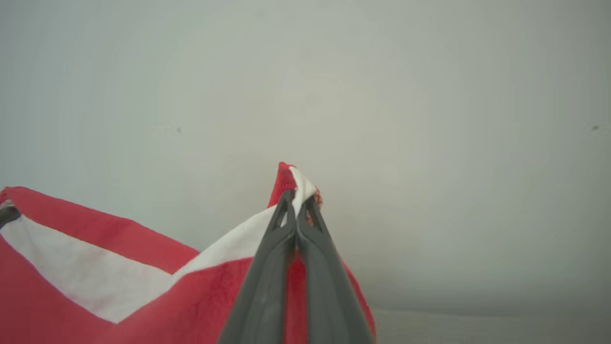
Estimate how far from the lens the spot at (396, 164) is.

Close to 0.337 meters.

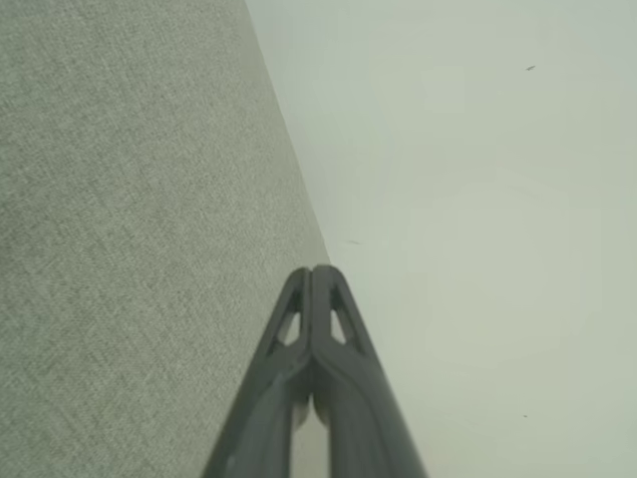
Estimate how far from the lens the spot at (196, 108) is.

Close to 0.290 meters.

